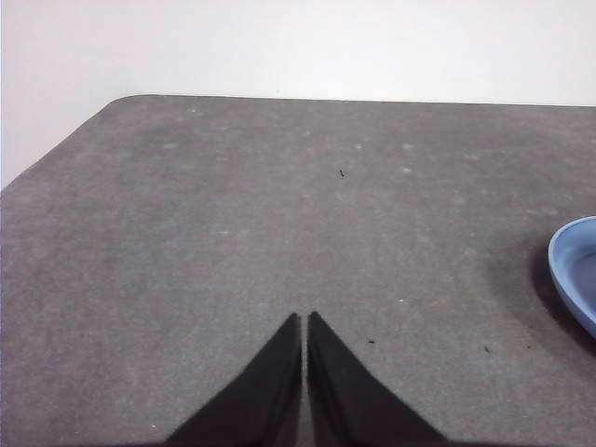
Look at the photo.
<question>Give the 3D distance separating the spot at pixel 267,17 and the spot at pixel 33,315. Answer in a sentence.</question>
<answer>The distance is about 527 mm.</answer>
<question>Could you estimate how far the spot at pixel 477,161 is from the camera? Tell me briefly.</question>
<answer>Looks like 515 mm.</answer>
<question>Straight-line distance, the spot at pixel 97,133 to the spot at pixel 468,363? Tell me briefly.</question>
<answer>Around 518 mm.</answer>
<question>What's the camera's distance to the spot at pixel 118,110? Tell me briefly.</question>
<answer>638 mm.</answer>
